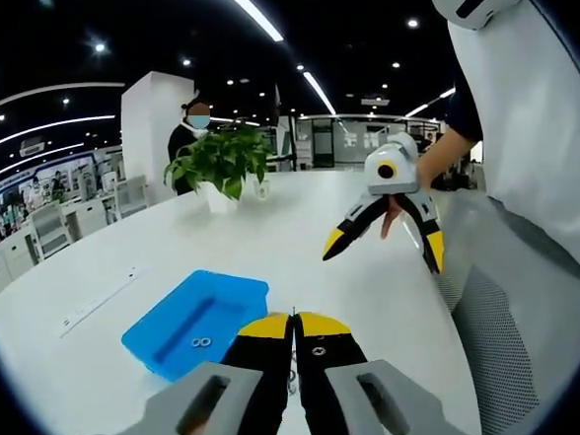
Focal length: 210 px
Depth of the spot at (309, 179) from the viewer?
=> approx. 139.3 cm
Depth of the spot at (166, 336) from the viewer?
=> approx. 19.9 cm
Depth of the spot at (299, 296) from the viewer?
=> approx. 29.9 cm
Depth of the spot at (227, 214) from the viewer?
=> approx. 72.0 cm
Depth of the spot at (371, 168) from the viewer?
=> approx. 26.3 cm
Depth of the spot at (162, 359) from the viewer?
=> approx. 17.1 cm
